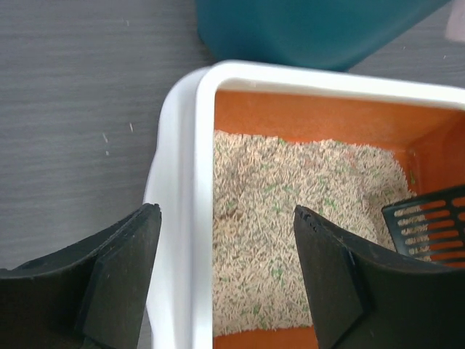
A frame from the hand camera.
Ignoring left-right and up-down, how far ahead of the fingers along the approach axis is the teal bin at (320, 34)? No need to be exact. 0.14 metres.
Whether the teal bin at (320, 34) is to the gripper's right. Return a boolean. True
